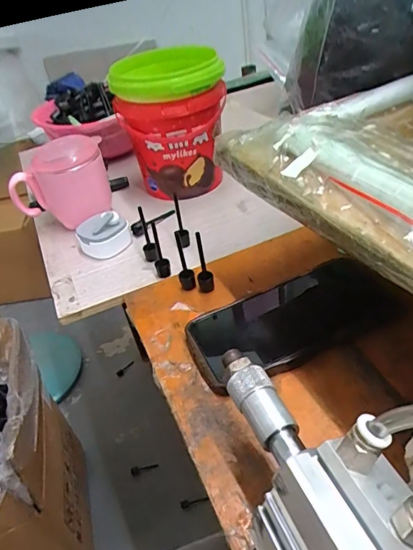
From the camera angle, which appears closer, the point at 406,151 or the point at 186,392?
the point at 406,151

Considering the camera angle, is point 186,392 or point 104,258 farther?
point 104,258

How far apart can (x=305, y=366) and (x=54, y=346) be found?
1154 mm

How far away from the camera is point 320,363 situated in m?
0.32

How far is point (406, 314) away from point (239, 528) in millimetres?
205

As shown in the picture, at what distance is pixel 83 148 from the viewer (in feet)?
1.57

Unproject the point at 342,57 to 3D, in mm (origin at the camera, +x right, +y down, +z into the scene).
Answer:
(125, -200, 400)

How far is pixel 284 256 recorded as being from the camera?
43.0cm

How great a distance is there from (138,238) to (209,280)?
5.21 inches

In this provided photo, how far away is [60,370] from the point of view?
1272mm

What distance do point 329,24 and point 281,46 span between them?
0.36 metres

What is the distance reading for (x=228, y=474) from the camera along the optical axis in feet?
0.90

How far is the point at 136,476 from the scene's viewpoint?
1046 millimetres

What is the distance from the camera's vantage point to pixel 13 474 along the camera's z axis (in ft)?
2.03

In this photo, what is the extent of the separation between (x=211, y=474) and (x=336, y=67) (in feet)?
1.21

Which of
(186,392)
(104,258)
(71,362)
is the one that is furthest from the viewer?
(71,362)

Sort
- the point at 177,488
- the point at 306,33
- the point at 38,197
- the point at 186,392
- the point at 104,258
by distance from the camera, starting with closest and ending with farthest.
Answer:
the point at 186,392 → the point at 306,33 → the point at 104,258 → the point at 38,197 → the point at 177,488

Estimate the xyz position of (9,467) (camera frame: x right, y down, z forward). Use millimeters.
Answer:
(-277, 271, 612)

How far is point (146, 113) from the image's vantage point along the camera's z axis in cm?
48.3

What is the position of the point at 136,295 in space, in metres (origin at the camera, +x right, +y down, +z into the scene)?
(-0.069, 0.020, 0.429)

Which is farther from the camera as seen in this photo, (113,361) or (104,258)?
(113,361)

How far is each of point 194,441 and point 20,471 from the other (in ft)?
1.47

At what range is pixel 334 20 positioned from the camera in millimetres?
377
